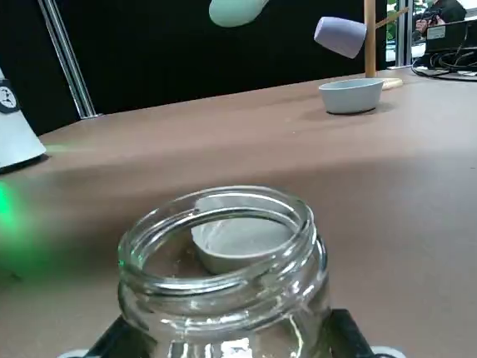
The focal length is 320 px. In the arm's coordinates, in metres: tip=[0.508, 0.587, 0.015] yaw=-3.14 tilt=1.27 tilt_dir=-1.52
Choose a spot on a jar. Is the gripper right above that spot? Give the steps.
Jar: pixel (239, 354)
Where the gripper would land: (239, 314)
Offset right in the picture ≈ 0.005 m
Offset up in the picture ≈ -0.039 m
Picture right, in the arm's axes = (cos(yaw), sin(yaw)) = (cos(-3.14), sin(-3.14)) = (-1.000, -0.002)
Picture up, in the arm's axes = (-sin(yaw), cos(yaw)) = (0.002, -1.000)
Move = offset right · picture right + offset up · picture up = 0.005 · (-1.000, -0.002) + (-0.039) · (0.002, -1.000) = (-0.005, 0.039) m
Goal = tip + move = (0.508, 0.587) + (-0.005, 0.039) = (0.503, 0.626) m
Length of the move = √((-0.005)² + 0.039²) = 0.039 m
Lined up (within 0.02 m)? 0.039 ≥ 0.02, so no
